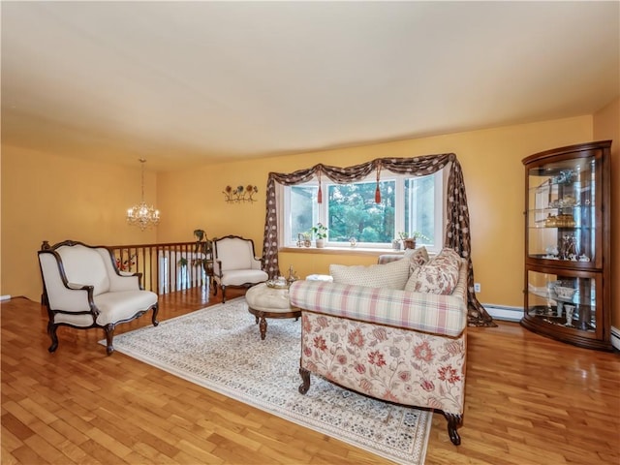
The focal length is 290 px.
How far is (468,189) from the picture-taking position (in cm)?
402

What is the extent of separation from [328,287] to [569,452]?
156 centimetres

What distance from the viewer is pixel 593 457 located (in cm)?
156

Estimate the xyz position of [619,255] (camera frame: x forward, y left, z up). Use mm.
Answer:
(2984, -3132, -230)

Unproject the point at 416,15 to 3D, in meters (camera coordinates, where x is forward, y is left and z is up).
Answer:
(1.78, -0.64, 1.31)

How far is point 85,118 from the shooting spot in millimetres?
3486

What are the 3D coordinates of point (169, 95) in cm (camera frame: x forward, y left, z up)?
(287, 137, 133)

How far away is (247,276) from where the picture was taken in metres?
4.77

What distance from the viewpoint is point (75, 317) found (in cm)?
288

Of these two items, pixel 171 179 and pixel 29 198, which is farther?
pixel 171 179

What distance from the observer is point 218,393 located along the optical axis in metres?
2.13

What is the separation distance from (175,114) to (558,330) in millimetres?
4857

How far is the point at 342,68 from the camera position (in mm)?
2385

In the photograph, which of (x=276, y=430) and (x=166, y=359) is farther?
(x=166, y=359)

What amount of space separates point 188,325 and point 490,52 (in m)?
3.94

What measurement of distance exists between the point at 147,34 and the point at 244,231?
13.8ft

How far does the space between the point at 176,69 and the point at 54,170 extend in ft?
15.1

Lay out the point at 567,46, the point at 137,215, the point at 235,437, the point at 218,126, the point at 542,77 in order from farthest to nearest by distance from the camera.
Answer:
the point at 137,215 > the point at 218,126 > the point at 542,77 > the point at 567,46 > the point at 235,437

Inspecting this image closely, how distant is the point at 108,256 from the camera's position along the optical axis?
358 cm

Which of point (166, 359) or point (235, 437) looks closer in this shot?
point (235, 437)

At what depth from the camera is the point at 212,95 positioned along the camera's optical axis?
2881mm

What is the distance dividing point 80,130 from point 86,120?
52 cm

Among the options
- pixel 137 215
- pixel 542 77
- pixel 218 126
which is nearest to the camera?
pixel 542 77
